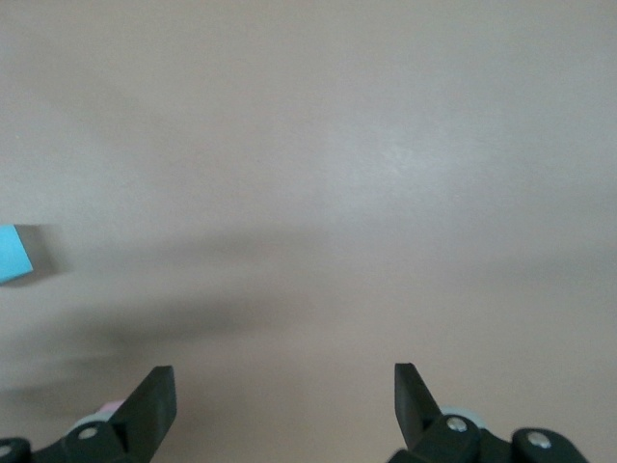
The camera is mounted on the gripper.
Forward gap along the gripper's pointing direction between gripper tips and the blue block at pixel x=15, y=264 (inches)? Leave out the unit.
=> 10.8
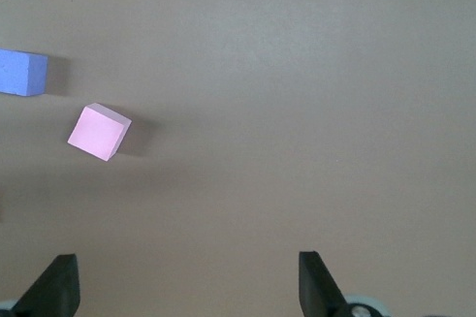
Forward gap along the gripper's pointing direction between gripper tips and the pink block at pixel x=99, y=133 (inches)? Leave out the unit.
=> 14.4
